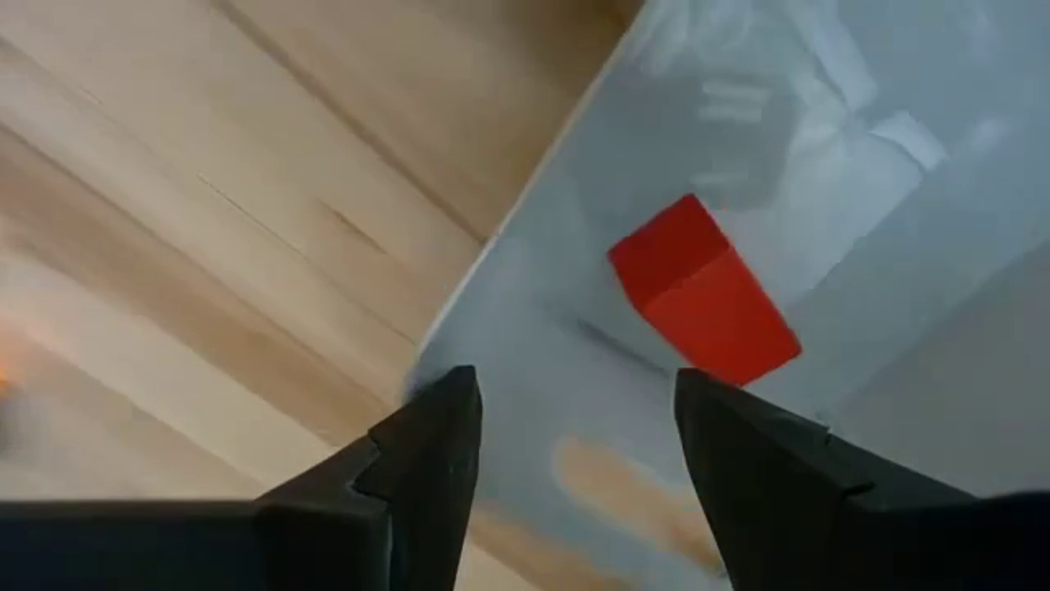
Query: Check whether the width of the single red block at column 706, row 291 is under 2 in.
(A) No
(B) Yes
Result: B
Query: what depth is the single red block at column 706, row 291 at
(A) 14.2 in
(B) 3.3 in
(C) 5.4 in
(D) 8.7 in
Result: C
